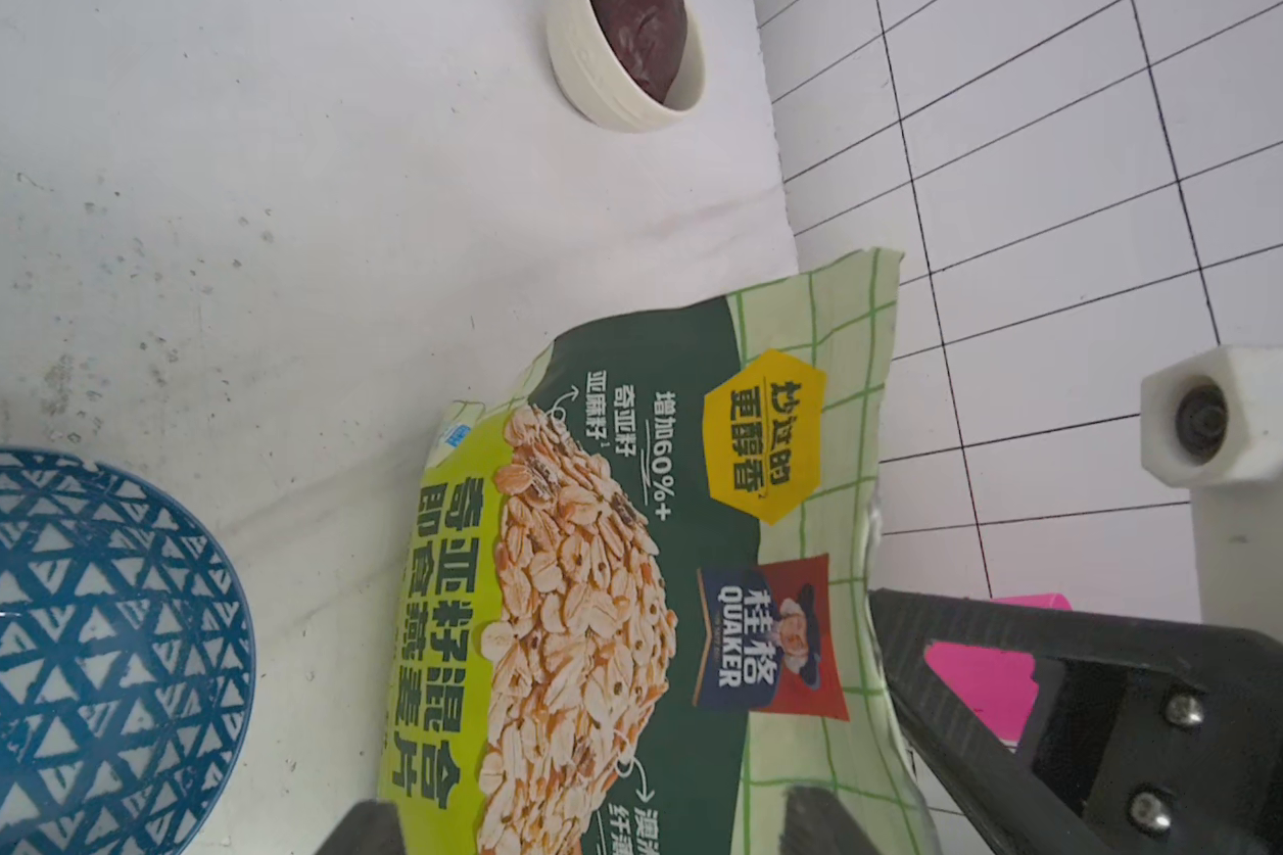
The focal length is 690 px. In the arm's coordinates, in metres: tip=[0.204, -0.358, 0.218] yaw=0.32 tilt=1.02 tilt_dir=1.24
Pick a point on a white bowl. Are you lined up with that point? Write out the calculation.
White bowl: pixel (597, 83)
Spot straight below the gripper: (203, 729)
Offset right in the picture ≈ 0.167 m
Offset up in the picture ≈ 0.307 m
Picture right, in the arm's axes = (cos(yaw), sin(yaw)) = (cos(0.32), sin(0.32)) = (0.949, 0.315)
Picture up, in the arm's axes = (-sin(yaw), cos(yaw)) = (-0.315, 0.949)
Move = offset right · picture right + offset up · picture up = 0.167 · (0.949, 0.315) + 0.307 · (-0.315, 0.949) = (0.062, 0.344) m
Target = tip + move = (0.204, -0.358) + (0.062, 0.344) = (0.266, -0.014) m
Distance to move = √(0.062² + 0.344²) = 0.350 m
Lined up (within 0.02 m)? 0.350 ≥ 0.02, so no
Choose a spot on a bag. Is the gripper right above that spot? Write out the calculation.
Bag: pixel (637, 657)
Spot straight below the gripper: (203, 729)
Offset right in the picture ≈ 0.095 m
Offset up in the picture ≈ 0.018 m
Picture right, in the arm's axes = (cos(yaw), sin(yaw)) = (cos(0.32), sin(0.32)) = (0.949, 0.315)
Picture up, in the arm's axes = (-sin(yaw), cos(yaw)) = (-0.315, 0.949)
Move = offset right · picture right + offset up · picture up = 0.095 · (0.949, 0.315) + 0.018 · (-0.315, 0.949) = (0.084, 0.047) m
Target = tip + move = (0.204, -0.358) + (0.084, 0.047) = (0.288, -0.311) m
Distance to move = √(0.084² + 0.047²) = 0.096 m
Lined up (within 0.02 m)? 0.096 ≥ 0.02, so no
